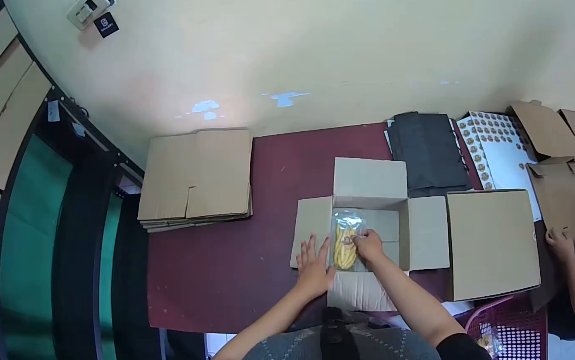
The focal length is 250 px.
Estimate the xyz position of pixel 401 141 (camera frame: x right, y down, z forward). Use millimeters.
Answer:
(384, -132, 793)

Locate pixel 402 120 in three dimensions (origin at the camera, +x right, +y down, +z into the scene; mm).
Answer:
(406, -213, 823)

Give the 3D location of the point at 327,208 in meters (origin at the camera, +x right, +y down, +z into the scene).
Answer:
(0.101, 0.073, 0.645)

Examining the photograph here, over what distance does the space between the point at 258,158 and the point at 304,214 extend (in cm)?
29.3

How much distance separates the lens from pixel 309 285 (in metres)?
0.494

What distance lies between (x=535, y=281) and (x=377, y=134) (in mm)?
728

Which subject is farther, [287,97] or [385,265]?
[287,97]

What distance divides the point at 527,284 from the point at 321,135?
831mm

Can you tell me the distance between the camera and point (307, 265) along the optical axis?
559 mm

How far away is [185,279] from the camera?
0.703 m

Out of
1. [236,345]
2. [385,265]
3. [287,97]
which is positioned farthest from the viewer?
[287,97]

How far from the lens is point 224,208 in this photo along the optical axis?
0.694 metres

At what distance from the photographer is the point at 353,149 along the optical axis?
814 mm

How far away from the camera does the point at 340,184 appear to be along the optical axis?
0.655 meters

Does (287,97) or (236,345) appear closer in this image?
(236,345)

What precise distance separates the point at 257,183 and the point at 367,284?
460 mm

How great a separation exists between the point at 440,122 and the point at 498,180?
30.9cm

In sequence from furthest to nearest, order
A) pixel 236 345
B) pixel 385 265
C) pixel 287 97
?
pixel 287 97 > pixel 385 265 > pixel 236 345

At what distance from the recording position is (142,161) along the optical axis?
2.740 feet

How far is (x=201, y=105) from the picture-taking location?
0.754 meters

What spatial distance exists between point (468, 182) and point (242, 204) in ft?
2.369

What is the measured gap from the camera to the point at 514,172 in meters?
0.666
